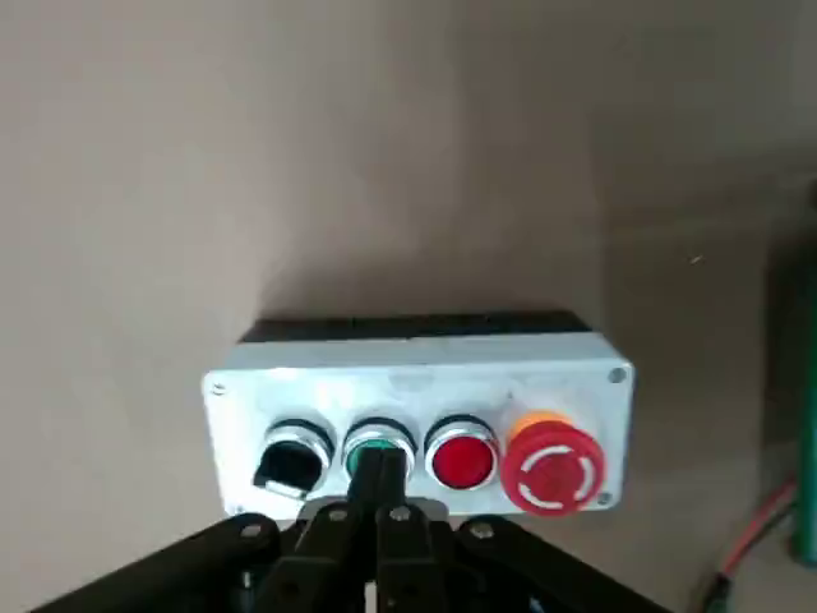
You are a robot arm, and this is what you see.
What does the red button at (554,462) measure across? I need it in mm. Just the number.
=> 38
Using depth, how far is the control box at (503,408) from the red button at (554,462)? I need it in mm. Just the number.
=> 28
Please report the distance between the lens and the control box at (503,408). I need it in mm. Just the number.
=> 196
